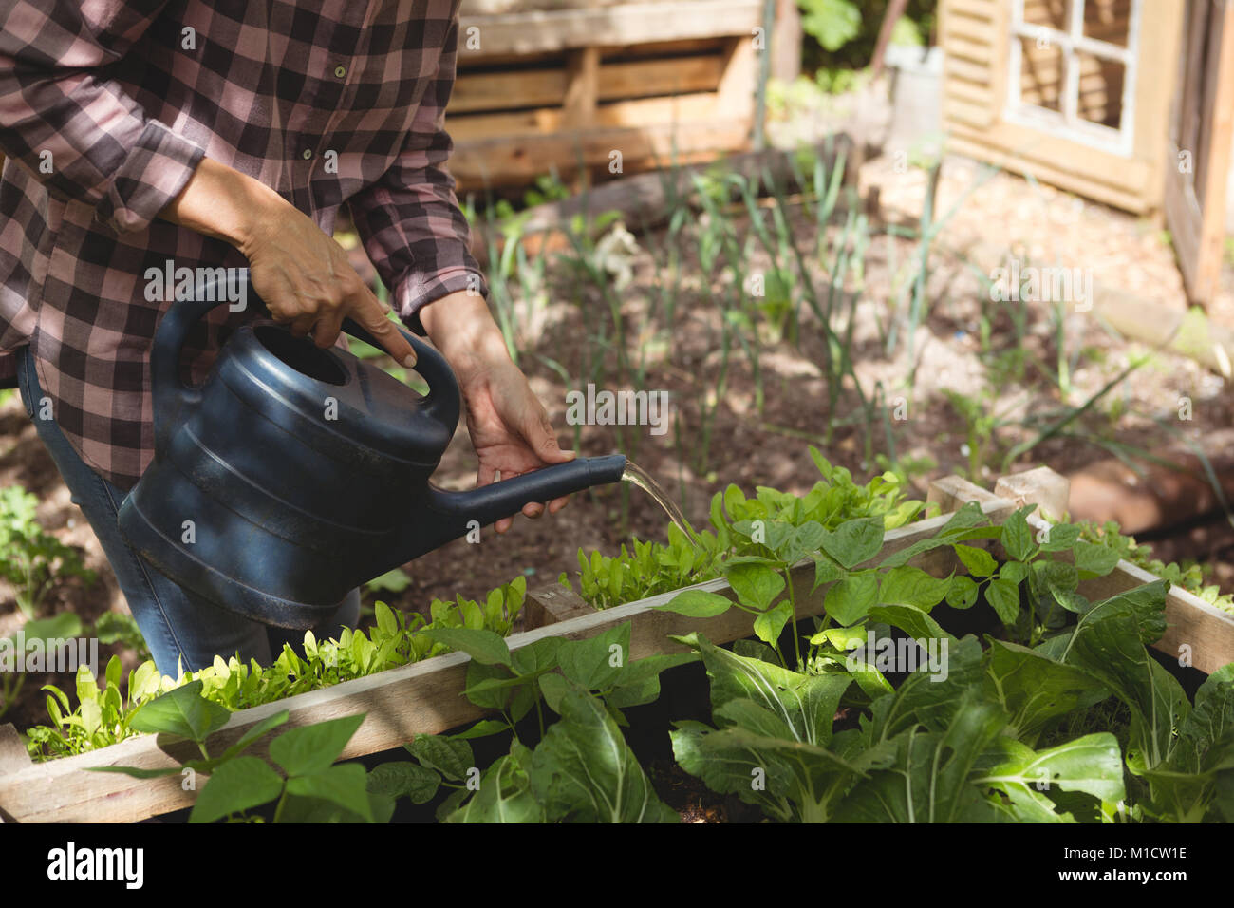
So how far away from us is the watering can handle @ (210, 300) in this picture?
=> About 170.8 centimetres.
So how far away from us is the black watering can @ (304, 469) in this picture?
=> About 166.5 centimetres.
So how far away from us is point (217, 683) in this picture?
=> About 173.6 centimetres.
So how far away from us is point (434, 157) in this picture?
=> About 212.8 centimetres.
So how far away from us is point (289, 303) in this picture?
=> About 172.5 centimetres.
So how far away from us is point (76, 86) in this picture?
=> About 169.4 centimetres.
